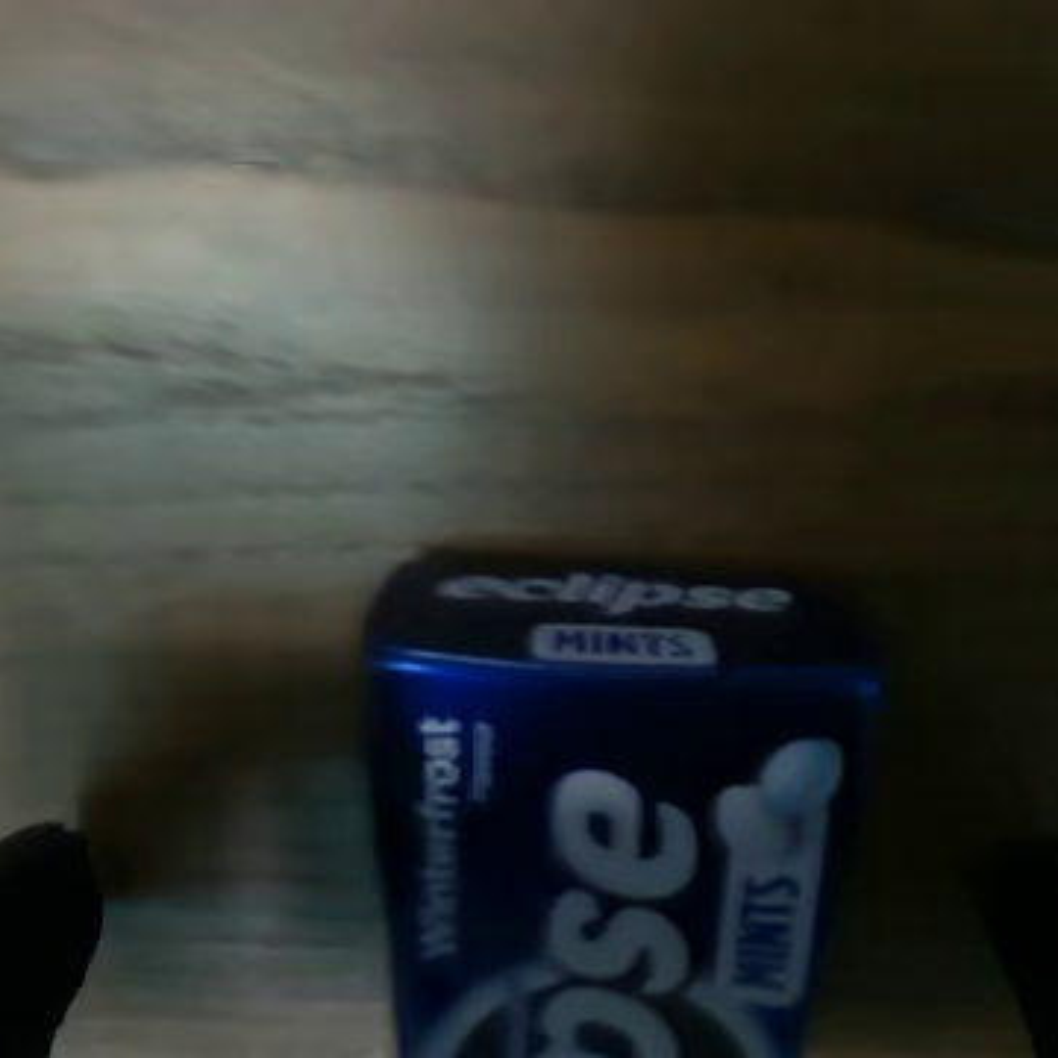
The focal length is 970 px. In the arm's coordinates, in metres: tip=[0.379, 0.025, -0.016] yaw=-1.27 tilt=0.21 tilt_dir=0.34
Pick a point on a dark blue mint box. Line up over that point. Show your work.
Dark blue mint box: at (624, 706)
Spot straight below the gripper: (559, 833)
Gap right in the picture ≈ 0.005 m
Gap up in the picture ≈ 0.025 m
Picture right, in the arm's axes = (cos(yaw), sin(yaw)) = (cos(-1.27), sin(-1.27)) = (0.296, -0.955)
Picture up, in the arm's axes = (-sin(yaw), cos(yaw)) = (0.955, 0.296)
Move = gap right × picture right + gap up × picture up = 0.005 × (0.296, -0.955) + 0.025 × (0.955, 0.296) = (0.025, 0.003) m
Target = tip + move = (0.379, 0.025) + (0.025, 0.003) = (0.404, 0.028) m
Distance to move = √(0.025² + 0.003²) = 0.025 m
Lined up before the move (within 0.02 m)? 0.025 ≥ 0.02, so no
